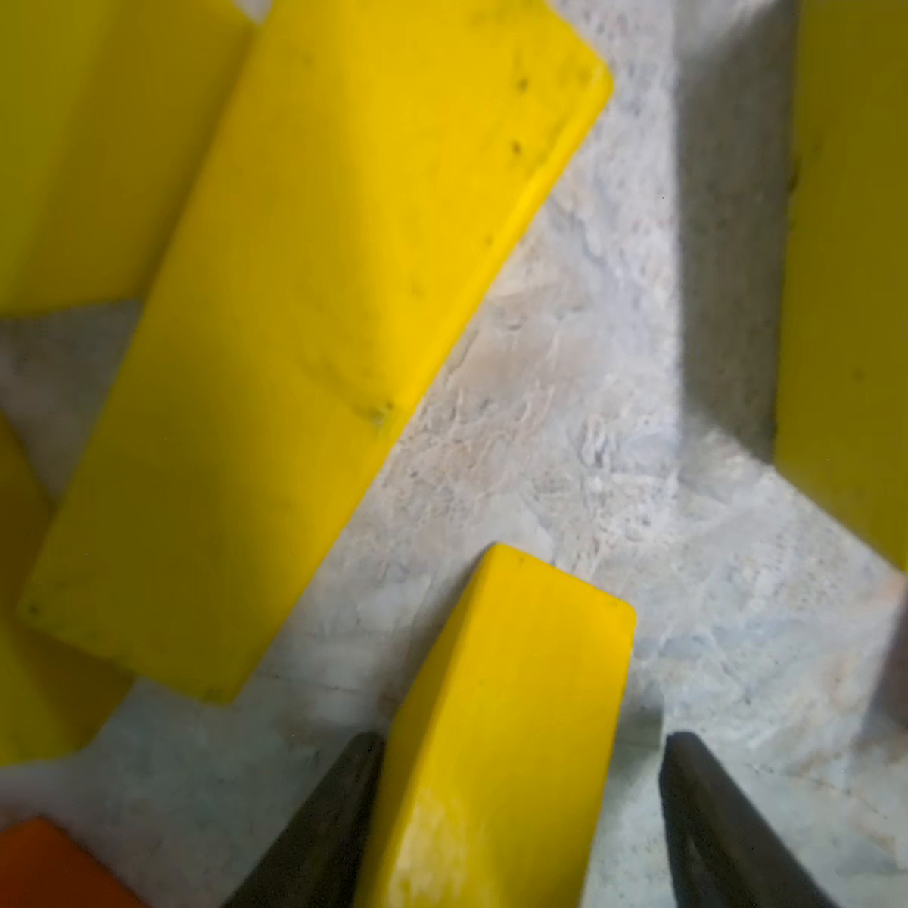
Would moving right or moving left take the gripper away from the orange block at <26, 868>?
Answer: right
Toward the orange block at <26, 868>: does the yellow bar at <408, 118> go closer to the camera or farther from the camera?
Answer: farther
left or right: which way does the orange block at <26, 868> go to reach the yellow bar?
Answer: right
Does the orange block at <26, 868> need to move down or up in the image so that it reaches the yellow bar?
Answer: up
